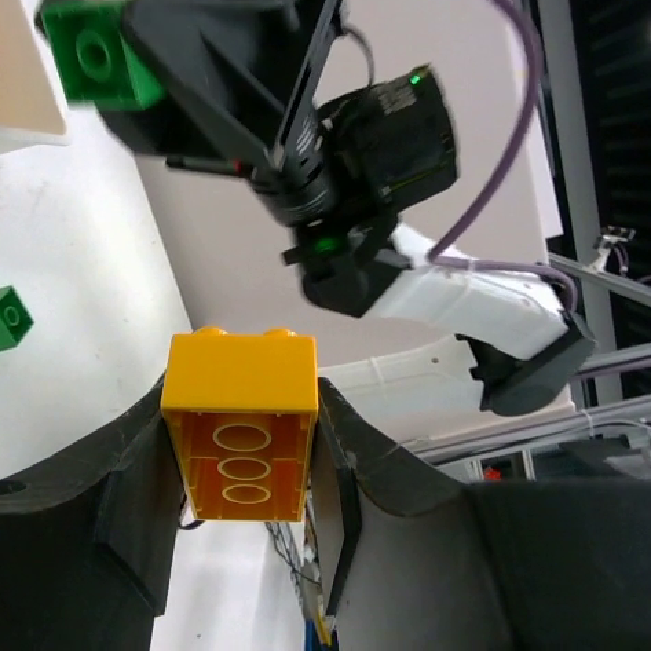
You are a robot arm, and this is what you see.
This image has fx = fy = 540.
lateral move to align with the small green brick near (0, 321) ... 0.168 m to the left.
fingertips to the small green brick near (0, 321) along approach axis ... 0.136 m.
